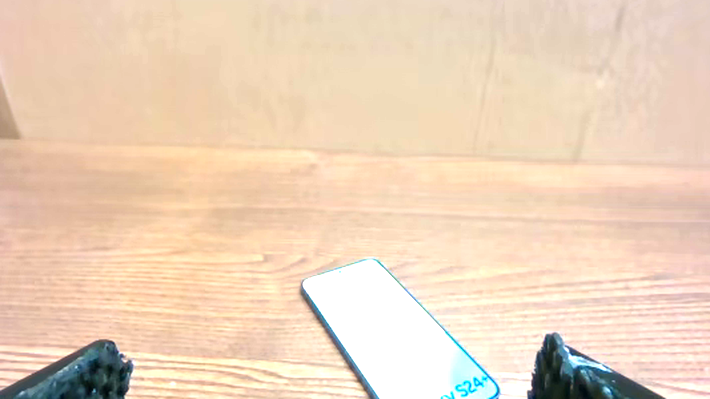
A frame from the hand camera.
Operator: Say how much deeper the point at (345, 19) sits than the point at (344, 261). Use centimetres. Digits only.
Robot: 14.8
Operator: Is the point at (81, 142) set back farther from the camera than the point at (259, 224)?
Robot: yes
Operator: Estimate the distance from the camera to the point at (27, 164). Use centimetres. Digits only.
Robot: 55.0
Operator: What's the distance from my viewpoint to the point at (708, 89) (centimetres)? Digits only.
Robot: 58.3
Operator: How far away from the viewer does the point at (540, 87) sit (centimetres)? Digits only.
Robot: 58.5
